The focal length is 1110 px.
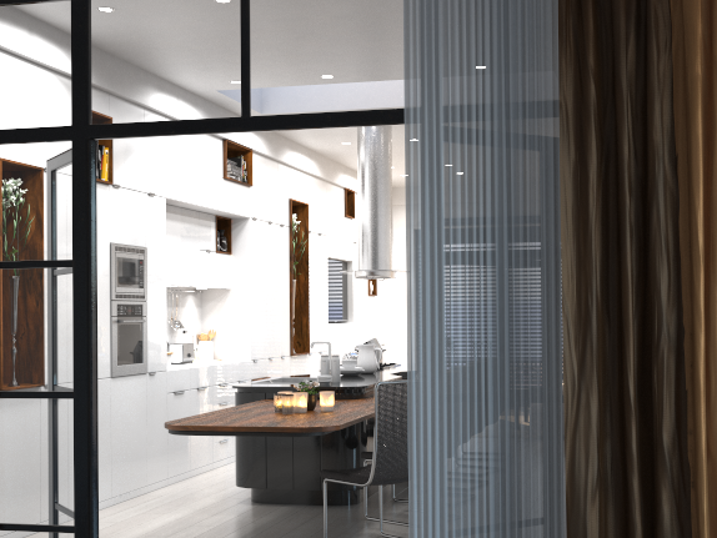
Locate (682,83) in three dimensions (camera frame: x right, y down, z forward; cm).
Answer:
(103, -59, 352)

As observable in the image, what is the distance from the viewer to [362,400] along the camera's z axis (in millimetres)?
7893

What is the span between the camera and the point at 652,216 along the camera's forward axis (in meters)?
3.47

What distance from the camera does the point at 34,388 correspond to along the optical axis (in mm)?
4384

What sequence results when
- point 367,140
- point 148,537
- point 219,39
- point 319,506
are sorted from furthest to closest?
point 367,140 → point 319,506 → point 148,537 → point 219,39

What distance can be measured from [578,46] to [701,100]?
1.38ft

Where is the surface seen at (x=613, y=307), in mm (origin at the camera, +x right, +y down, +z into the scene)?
(813, 123, 3497)

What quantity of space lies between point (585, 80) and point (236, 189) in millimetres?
7587

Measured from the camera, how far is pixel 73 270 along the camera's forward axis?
4.35 m

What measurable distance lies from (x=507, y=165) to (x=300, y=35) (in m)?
1.00

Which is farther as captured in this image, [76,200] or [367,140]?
[367,140]

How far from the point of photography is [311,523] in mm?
7411

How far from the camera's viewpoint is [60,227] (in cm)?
438

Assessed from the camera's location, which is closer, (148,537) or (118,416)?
(148,537)

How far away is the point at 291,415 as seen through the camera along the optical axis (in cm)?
677

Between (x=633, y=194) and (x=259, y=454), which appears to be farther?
(x=259, y=454)

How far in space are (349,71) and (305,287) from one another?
8933 millimetres

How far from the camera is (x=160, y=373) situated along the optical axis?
9090mm

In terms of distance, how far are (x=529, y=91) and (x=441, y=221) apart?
515 mm

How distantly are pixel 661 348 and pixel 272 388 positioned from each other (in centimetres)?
492

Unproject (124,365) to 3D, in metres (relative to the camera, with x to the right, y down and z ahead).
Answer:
(-1.78, 0.73, 8.46)

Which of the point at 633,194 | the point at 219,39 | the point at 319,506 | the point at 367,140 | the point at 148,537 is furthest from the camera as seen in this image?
the point at 367,140

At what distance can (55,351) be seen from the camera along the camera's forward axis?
437 cm
